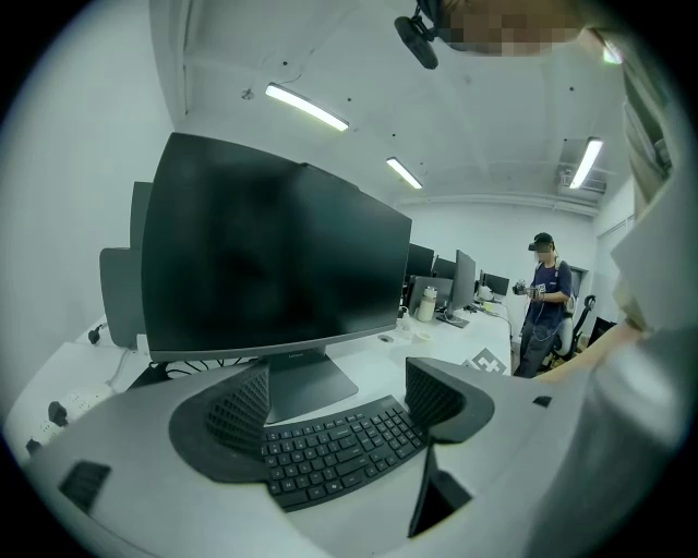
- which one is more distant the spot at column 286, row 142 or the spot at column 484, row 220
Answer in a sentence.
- The spot at column 484, row 220 lies farther out.
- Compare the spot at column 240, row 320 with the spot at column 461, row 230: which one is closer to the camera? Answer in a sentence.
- The spot at column 240, row 320 sits closer.
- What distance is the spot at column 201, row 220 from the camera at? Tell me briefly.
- Around 17 cm.
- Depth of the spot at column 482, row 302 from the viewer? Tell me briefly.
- Approximately 166 cm.
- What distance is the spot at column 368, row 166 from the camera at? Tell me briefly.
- 354 cm, roughly.
